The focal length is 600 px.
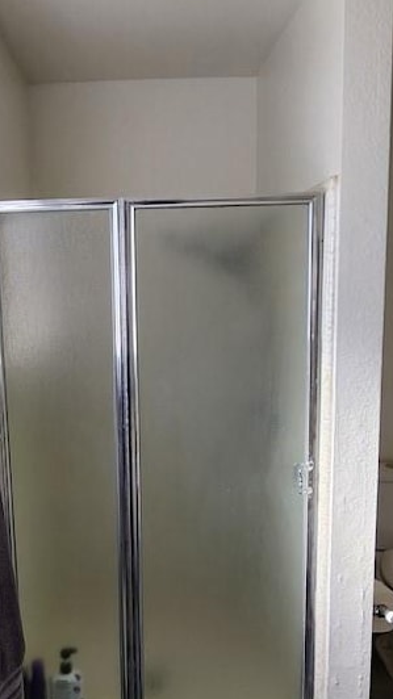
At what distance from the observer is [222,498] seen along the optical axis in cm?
187

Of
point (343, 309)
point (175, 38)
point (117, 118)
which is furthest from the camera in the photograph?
point (117, 118)

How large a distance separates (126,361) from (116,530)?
0.53 meters

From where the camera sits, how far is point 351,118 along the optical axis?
160 cm

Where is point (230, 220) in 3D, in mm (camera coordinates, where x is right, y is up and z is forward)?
(89, 370, 1775)

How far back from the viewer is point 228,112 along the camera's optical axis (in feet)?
8.76

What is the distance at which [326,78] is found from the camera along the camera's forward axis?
1.72 m

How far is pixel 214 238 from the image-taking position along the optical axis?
1779mm

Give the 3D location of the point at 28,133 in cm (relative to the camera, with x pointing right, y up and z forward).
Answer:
(-71, 90, 249)

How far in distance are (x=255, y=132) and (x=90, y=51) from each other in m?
0.81

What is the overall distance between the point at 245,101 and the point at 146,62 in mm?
494

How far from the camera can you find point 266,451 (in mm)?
1858

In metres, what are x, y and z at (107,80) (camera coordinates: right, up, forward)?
(-0.39, 1.14, 2.57)

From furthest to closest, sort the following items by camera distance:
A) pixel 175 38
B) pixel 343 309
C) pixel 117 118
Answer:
pixel 117 118
pixel 175 38
pixel 343 309

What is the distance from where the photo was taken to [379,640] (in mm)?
2587

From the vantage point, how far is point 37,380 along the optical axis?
1774 mm

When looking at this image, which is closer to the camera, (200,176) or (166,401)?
(166,401)

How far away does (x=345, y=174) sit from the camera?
5.32 ft

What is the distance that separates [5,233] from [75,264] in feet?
0.72

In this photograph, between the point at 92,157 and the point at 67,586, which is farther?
the point at 92,157

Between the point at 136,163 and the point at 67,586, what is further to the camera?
the point at 136,163

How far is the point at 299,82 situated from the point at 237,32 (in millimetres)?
336

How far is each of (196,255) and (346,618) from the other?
1.13 metres
